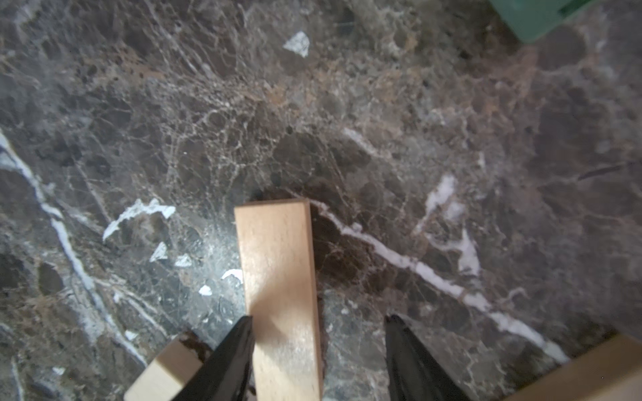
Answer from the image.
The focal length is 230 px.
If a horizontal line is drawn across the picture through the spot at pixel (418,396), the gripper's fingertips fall above it.
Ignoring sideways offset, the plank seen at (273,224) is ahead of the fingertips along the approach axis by 1.3 cm.
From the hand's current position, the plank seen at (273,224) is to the left.
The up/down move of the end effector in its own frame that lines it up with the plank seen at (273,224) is 4.0 cm up.
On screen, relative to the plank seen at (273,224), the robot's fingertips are lower.
